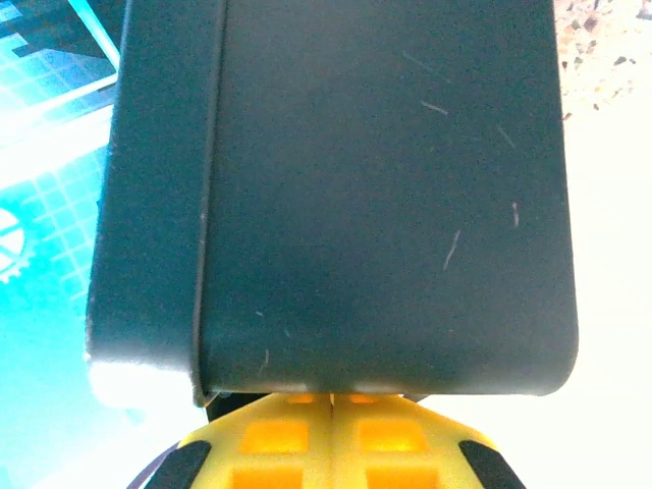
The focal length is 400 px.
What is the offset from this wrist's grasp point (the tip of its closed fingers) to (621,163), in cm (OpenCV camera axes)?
(7.6, -5.7, 1.1)

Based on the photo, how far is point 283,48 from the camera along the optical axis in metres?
0.066

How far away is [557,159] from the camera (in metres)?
0.070

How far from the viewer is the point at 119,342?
6.0cm

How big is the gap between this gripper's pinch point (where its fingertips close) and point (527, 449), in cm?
22.0

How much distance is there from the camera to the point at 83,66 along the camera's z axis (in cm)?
57.9

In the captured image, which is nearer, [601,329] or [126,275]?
[126,275]

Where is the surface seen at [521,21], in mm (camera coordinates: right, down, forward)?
(35, -41, 72)

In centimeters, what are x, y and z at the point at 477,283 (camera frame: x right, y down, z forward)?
(2.5, 0.6, 6.6)

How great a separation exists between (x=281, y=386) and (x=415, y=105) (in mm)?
52

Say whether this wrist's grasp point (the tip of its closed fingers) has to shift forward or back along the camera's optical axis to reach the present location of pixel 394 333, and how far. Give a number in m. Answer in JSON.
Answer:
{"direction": "back", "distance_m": 0.030}

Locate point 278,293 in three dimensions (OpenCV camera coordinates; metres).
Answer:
(-0.008, 0.007, 0.062)

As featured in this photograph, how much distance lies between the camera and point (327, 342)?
6.2 cm

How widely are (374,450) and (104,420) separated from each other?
74.4 centimetres

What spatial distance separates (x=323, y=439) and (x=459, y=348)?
2.6 cm

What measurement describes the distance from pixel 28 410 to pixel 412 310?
0.800 metres

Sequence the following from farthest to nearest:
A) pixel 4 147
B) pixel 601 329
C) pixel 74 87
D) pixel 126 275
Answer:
pixel 4 147 → pixel 74 87 → pixel 601 329 → pixel 126 275

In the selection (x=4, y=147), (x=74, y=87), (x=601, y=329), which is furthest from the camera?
(x=4, y=147)

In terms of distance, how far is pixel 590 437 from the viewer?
0.176 metres

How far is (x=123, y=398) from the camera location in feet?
0.208

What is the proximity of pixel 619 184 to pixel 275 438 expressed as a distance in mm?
108

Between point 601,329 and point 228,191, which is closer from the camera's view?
point 228,191

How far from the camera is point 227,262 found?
62 millimetres

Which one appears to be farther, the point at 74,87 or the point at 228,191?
the point at 74,87

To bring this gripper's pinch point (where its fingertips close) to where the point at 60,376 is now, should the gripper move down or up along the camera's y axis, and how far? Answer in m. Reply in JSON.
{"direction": "down", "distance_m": 0.176}

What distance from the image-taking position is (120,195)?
0.202 ft

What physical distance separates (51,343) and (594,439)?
2.475 feet
